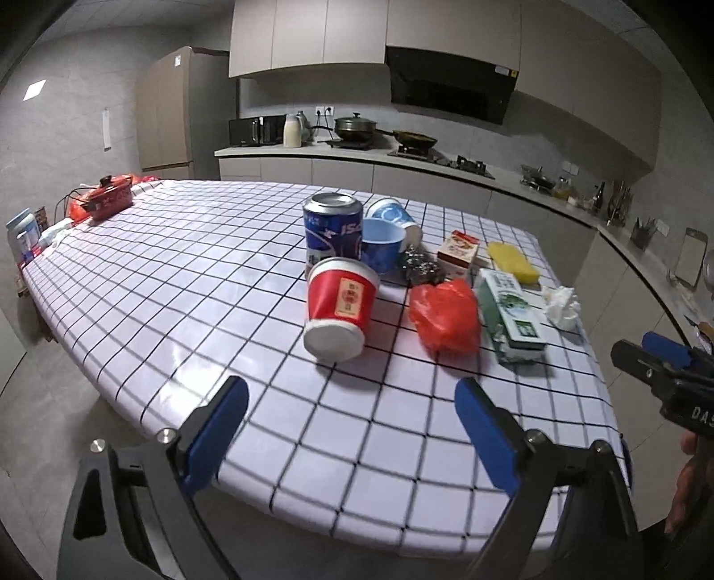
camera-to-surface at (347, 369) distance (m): 0.24
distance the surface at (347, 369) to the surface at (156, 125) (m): 2.54
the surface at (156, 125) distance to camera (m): 1.47
